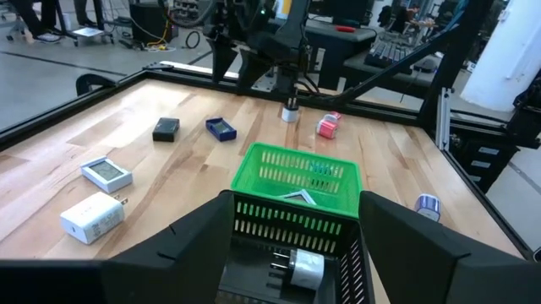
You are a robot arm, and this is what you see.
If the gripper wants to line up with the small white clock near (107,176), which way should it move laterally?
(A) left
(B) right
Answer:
(A)
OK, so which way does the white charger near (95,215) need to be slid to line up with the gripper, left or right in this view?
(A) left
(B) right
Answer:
(B)
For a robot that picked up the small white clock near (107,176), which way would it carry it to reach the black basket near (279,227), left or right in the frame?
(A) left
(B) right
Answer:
(B)
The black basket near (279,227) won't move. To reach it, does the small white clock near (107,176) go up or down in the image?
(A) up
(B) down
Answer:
(B)
